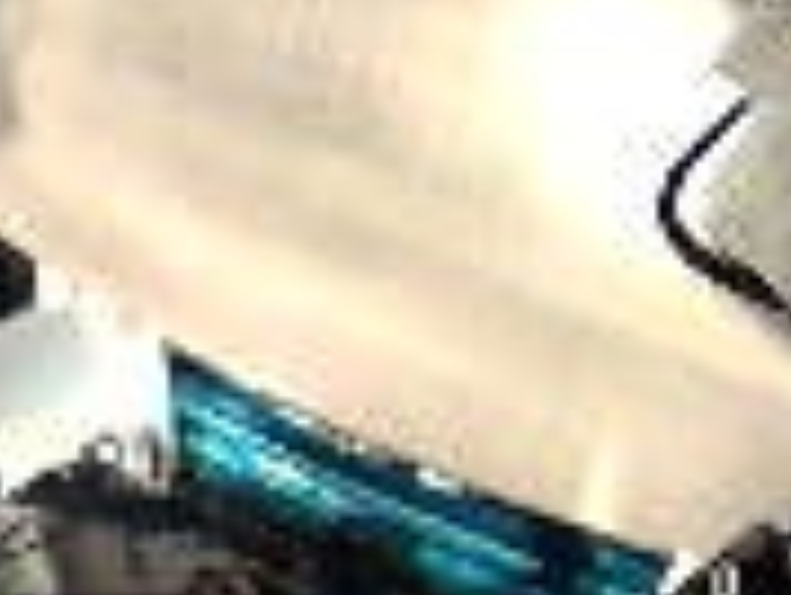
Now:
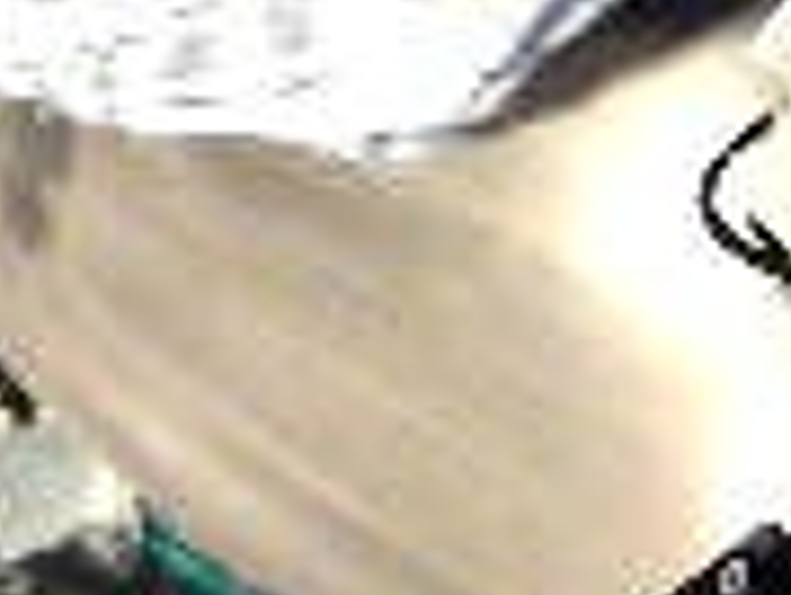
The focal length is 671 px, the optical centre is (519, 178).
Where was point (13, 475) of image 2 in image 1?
[9, 380]
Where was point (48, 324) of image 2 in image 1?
[40, 143]
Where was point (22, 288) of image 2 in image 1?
[1, 106]
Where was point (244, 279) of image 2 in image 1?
out of view
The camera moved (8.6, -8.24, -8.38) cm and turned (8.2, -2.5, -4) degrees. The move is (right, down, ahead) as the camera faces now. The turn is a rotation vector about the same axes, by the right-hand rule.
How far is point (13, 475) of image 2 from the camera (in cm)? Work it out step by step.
Same point in image 1: (9, 380)
Lens distortion: too large to triangulate
Estimated depth ≈ 40.0 cm
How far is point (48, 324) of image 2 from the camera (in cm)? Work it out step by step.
Same point in image 1: (40, 143)
Lens distortion: too large to triangulate
Estimated depth ≈ 35.8 cm
